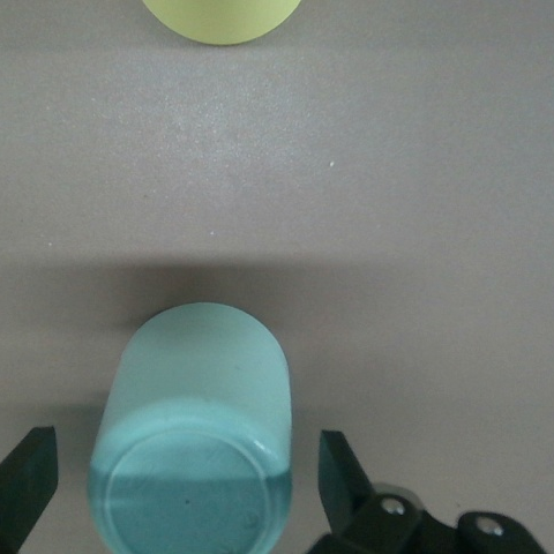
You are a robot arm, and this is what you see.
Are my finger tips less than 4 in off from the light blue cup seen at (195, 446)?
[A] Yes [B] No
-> [A] Yes
